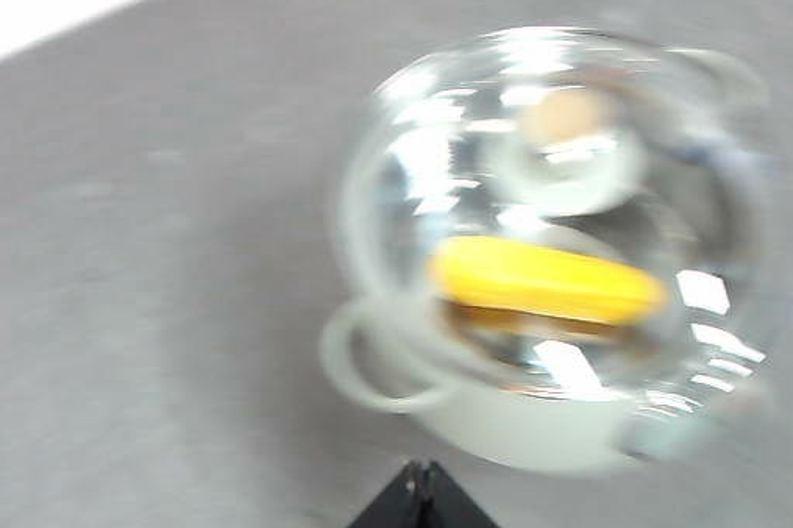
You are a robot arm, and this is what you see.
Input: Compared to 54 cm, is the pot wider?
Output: no
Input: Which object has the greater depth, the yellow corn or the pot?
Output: the yellow corn
